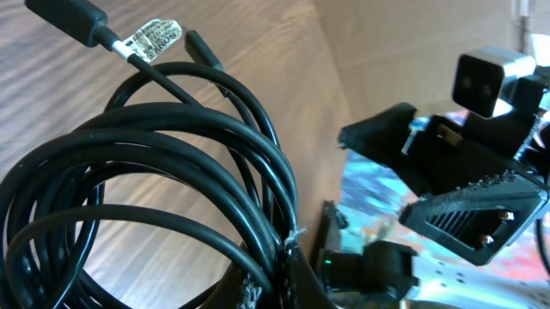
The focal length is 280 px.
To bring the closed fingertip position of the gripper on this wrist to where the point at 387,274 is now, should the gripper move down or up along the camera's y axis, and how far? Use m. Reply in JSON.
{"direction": "down", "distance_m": 0.147}

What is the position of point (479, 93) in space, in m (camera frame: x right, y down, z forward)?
(0.150, -0.045, 0.204)

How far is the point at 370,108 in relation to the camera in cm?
88.9

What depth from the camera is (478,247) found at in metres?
0.184

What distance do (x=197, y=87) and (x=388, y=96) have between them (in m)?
0.683

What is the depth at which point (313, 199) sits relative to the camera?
0.573 meters

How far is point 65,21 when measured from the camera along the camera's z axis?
9.2 cm

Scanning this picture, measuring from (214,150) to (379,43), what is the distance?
632mm

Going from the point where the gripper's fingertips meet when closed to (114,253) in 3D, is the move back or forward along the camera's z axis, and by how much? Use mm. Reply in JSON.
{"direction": "forward", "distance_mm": 131}

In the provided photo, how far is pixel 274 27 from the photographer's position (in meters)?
0.521

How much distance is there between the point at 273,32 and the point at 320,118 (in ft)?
0.763

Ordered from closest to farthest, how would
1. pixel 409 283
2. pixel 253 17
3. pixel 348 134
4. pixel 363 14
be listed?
pixel 348 134 → pixel 409 283 → pixel 253 17 → pixel 363 14

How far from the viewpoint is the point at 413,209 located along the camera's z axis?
0.557 feet

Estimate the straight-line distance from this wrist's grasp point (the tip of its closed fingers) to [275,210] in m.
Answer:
0.015

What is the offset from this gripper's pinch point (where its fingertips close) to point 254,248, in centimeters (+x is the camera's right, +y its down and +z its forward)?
(-0.5, -0.8, -1.7)

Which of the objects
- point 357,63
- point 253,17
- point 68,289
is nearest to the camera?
point 68,289

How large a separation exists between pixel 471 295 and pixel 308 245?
0.846 feet

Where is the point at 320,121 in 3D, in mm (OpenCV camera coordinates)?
(108, -81, 668)

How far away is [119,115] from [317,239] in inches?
20.85

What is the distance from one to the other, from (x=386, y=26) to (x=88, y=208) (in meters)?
0.823

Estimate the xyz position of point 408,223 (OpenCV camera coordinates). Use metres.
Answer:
(0.083, 0.043, 0.173)

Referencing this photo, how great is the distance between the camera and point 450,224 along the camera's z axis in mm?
180

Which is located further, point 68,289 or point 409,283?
point 409,283

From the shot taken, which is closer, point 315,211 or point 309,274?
point 309,274

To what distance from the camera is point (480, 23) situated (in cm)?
67.0

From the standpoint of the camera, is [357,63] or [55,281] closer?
[55,281]

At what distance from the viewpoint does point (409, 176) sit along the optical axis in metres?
0.266
